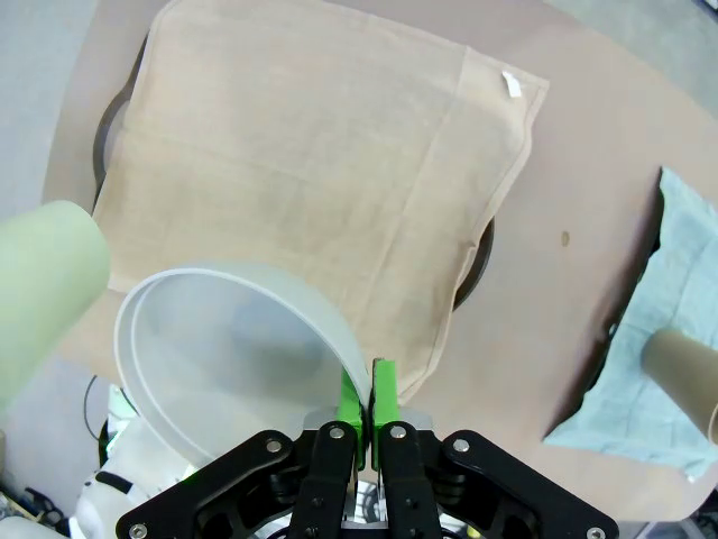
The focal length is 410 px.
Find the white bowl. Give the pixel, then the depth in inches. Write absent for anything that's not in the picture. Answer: (219,359), 6.7 in
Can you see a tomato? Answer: nope
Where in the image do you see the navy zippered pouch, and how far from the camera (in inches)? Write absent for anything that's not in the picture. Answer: absent
